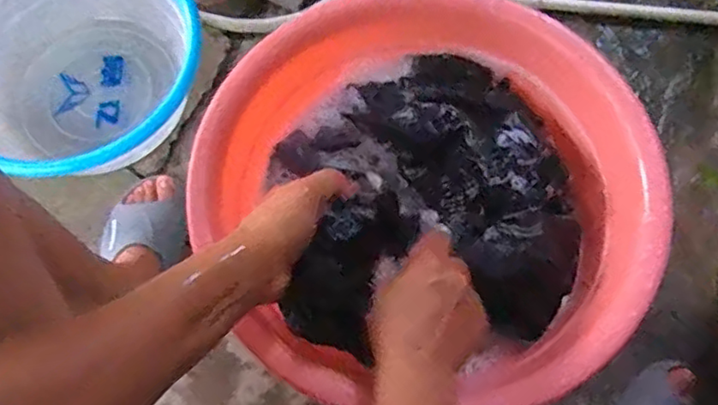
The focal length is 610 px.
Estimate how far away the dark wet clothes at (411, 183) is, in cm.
65.6
